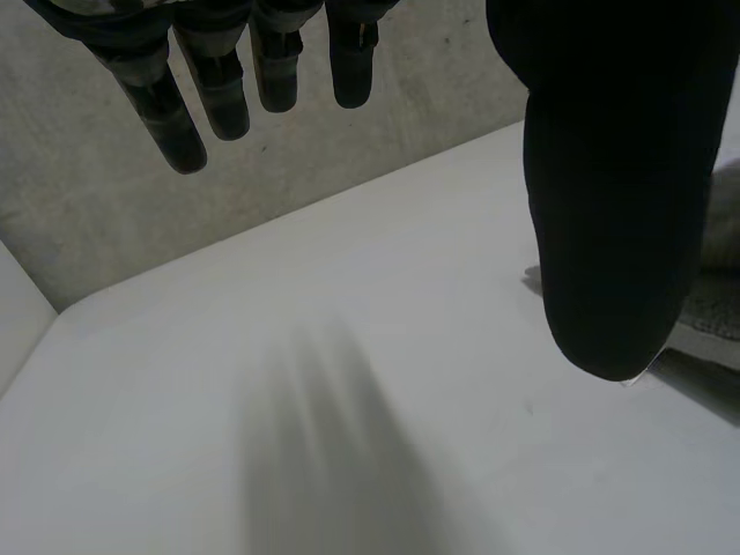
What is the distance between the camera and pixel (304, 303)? about 37.6 cm
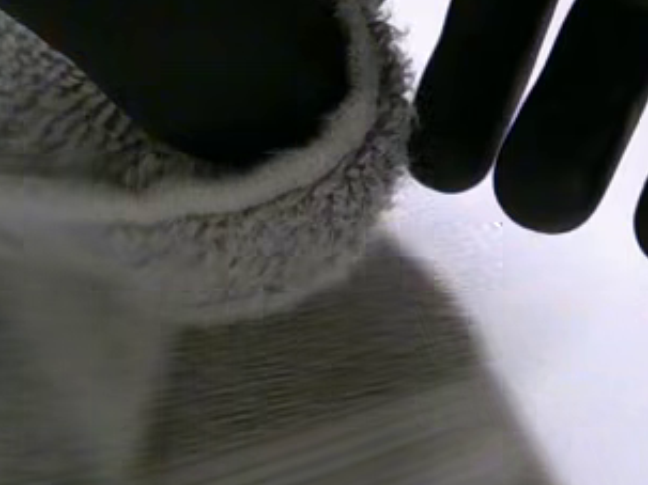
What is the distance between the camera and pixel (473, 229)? about 31.6 cm
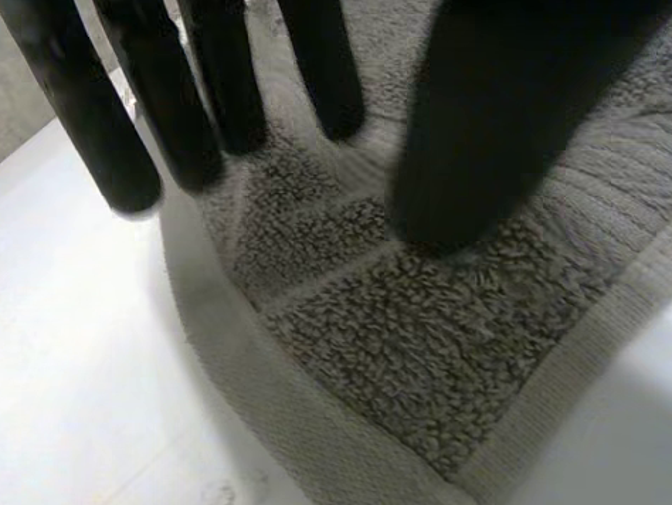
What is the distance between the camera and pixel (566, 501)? about 10.0 cm
